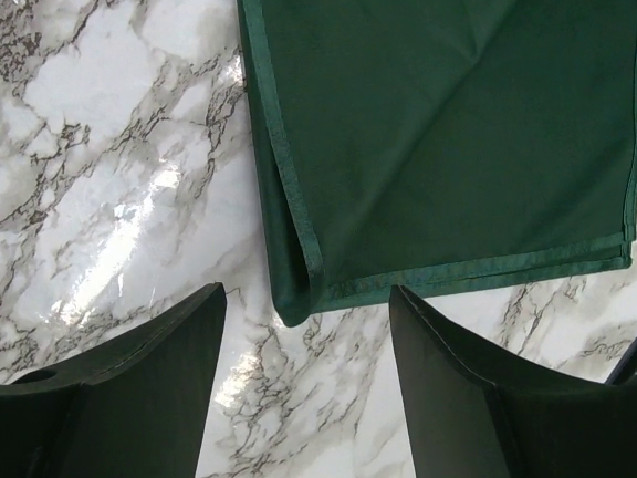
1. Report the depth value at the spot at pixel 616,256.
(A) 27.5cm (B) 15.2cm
A
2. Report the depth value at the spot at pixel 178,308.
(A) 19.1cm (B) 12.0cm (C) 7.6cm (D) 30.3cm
B
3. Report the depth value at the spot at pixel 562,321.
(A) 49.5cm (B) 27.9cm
B
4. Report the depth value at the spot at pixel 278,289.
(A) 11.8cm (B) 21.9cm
B
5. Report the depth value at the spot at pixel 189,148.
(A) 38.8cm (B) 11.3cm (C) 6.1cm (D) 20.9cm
D
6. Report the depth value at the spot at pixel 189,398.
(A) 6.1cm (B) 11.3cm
B
